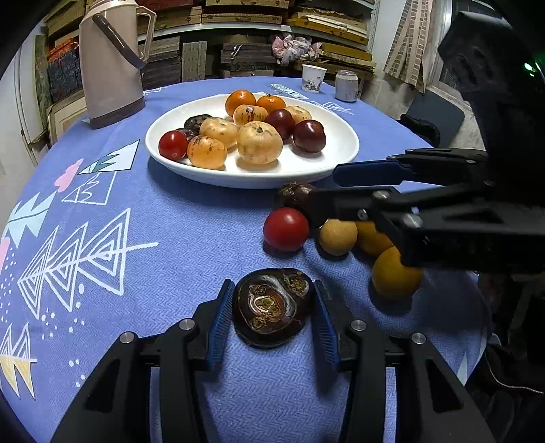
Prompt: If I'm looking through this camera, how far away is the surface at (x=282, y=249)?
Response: 13.9 cm

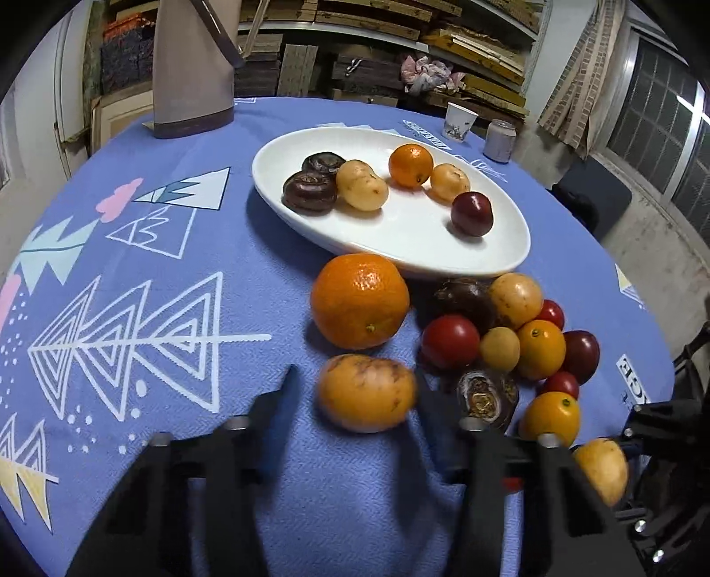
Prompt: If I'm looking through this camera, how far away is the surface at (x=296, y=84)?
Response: 103.7 cm

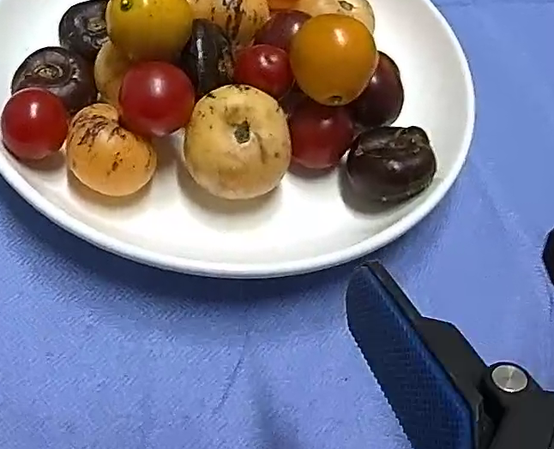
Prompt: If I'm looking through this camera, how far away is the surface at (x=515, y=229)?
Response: 25.8 cm

